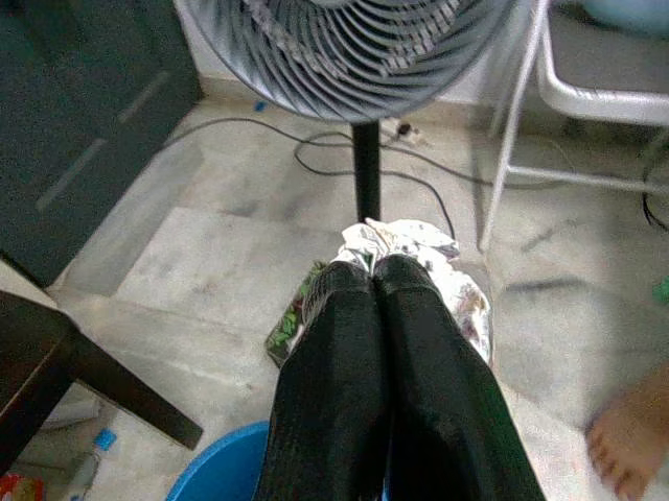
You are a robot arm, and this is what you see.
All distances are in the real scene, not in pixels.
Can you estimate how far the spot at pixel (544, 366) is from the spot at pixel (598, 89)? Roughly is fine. 475 mm
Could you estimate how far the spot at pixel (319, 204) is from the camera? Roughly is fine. 1032 mm
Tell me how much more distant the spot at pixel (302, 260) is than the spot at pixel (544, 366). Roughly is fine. 170 mm
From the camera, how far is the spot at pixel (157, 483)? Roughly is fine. 706 mm
